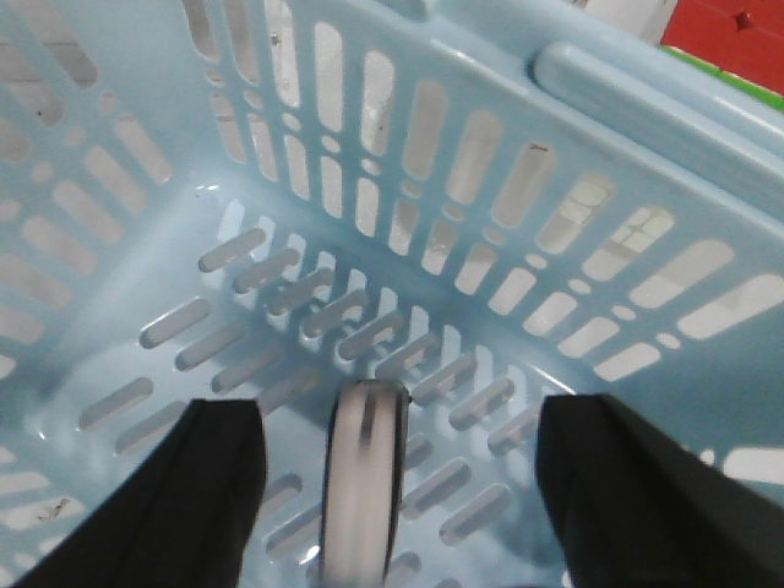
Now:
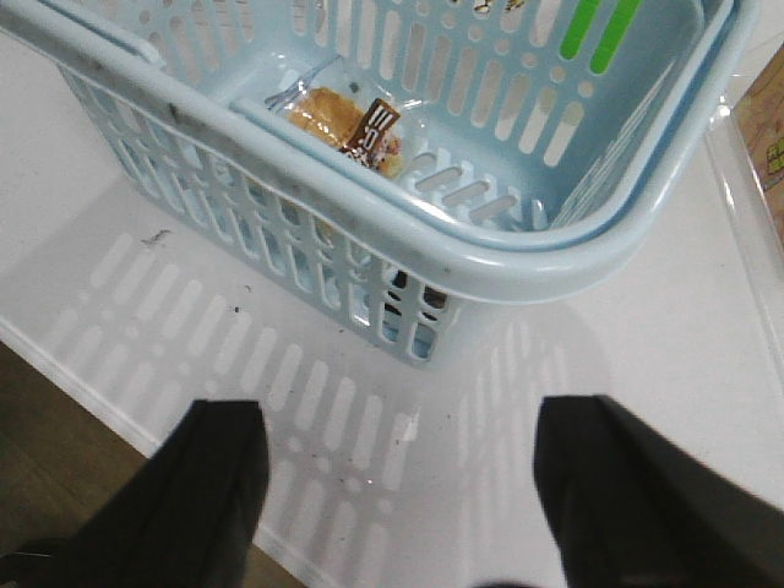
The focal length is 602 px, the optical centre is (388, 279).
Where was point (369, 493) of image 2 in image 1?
out of view
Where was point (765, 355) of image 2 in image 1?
out of view
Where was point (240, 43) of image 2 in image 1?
[150, 194]
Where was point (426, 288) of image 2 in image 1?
out of view
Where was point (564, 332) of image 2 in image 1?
out of view
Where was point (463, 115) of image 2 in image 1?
[477, 298]
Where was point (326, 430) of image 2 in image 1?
out of view
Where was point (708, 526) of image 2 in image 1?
on the gripper
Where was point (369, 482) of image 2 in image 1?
out of view
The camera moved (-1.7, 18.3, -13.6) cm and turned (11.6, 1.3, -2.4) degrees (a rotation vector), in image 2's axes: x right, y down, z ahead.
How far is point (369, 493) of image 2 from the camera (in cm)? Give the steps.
In image 1: out of view, so can't triangulate
Depth: about 32.6 cm
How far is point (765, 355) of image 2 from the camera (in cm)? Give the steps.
In image 1: out of view, so can't triangulate
Depth: about 38.5 cm
